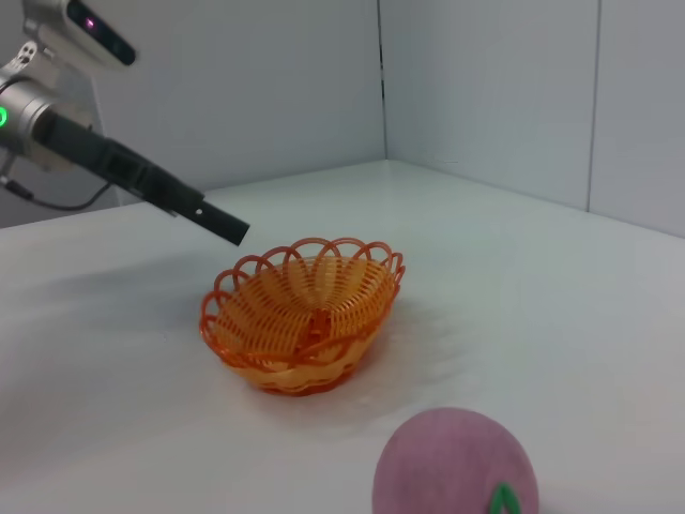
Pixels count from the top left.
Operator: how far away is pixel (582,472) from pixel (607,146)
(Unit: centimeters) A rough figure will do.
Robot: 40
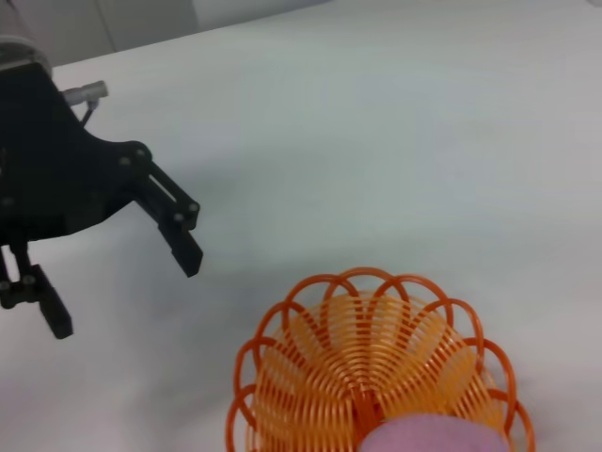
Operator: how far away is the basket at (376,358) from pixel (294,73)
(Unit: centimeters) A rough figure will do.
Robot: 35
